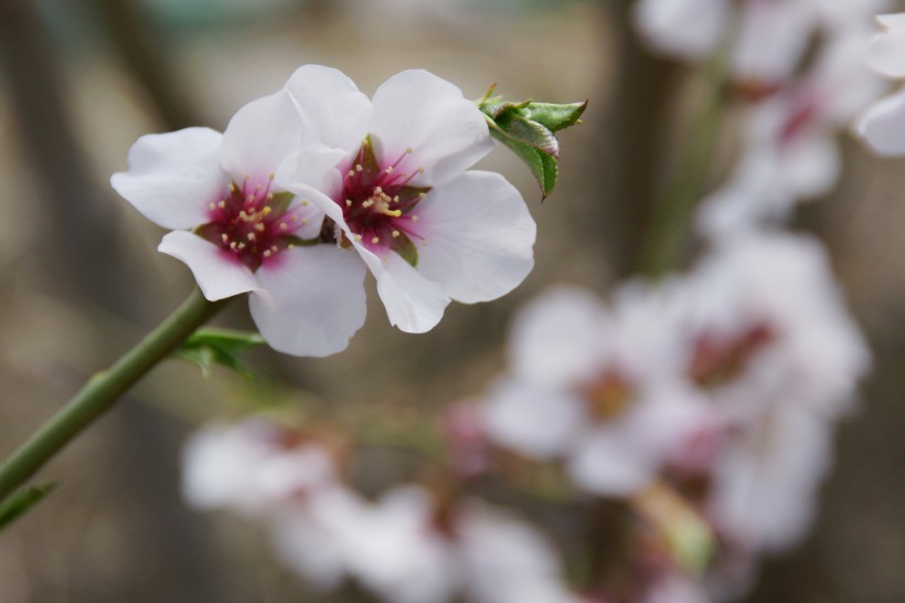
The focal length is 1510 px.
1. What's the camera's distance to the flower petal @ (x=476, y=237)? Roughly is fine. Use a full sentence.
Along the camera's viewing axis, the flower petal @ (x=476, y=237) is 0.22 metres out.
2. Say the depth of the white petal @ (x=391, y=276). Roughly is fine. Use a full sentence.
The white petal @ (x=391, y=276) lies at roughly 0.22 metres from the camera.
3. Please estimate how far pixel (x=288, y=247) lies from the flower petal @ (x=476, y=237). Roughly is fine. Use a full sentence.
From pixel (x=288, y=247) to the flower petal @ (x=476, y=237) it is 0.03 metres.
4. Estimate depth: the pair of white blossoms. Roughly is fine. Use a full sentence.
Seen from the camera, the pair of white blossoms lies at a depth of 0.21 metres.
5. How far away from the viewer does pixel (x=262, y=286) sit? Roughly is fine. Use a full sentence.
The depth at pixel (x=262, y=286) is 0.22 metres.
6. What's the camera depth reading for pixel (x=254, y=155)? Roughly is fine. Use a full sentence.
Looking through the camera, pixel (x=254, y=155) is about 0.22 metres away.
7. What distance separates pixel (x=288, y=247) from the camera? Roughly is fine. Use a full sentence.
The camera is separated from pixel (x=288, y=247) by 0.22 metres.
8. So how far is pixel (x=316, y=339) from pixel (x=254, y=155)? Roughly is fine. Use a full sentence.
The real-world distance between pixel (x=316, y=339) and pixel (x=254, y=155) is approximately 0.03 metres.
